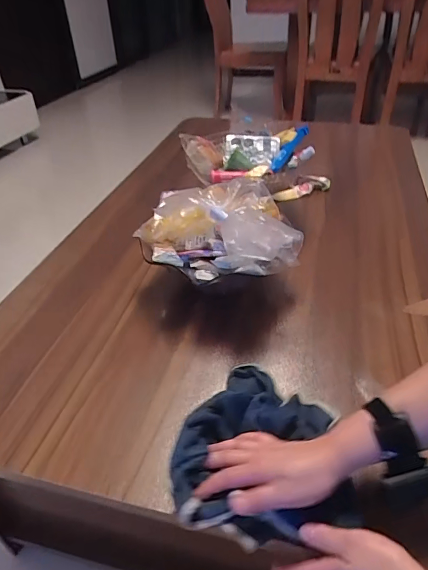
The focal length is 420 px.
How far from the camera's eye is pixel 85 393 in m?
0.596

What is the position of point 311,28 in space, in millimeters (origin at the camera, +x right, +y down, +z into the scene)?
(540, -1423, 2303)

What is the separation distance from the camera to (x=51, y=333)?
29.50 inches

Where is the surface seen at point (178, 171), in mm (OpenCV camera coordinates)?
(-107, -344, 1260)

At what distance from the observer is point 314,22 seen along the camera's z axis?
7.442 feet

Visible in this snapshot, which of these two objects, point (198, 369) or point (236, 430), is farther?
point (198, 369)

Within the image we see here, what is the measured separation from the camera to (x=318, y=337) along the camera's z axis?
0.660 metres

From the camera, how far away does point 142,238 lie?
2.376ft

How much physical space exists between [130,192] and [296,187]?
438 millimetres

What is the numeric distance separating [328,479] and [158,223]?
45.8cm

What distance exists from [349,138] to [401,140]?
23.0 centimetres

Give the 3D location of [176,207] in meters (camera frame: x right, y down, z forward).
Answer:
(-0.062, -0.130, 0.699)

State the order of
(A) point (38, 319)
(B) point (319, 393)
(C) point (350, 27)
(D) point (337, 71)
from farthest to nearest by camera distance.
(D) point (337, 71) > (C) point (350, 27) > (A) point (38, 319) > (B) point (319, 393)

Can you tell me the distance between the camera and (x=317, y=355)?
0.637 m

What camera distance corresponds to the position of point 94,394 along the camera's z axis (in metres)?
0.597

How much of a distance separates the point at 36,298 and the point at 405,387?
63.6 centimetres

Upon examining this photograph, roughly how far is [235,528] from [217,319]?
37.6 cm

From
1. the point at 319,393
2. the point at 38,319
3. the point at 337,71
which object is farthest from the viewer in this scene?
the point at 337,71

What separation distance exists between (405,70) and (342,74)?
341 millimetres

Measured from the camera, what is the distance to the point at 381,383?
1.946 feet

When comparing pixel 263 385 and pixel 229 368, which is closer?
pixel 263 385

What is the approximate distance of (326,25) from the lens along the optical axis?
7.182 feet

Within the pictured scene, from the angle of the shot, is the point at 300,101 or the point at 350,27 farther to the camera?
the point at 300,101
